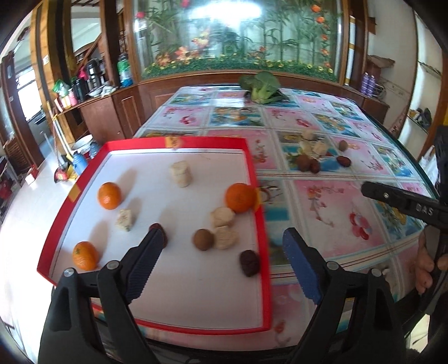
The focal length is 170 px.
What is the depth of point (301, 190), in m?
0.222
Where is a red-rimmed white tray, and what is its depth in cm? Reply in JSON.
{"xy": [195, 291], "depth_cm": 13.1}
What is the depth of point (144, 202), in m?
0.202
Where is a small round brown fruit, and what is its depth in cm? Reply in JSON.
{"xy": [203, 238], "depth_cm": 15.1}
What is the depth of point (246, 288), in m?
0.133
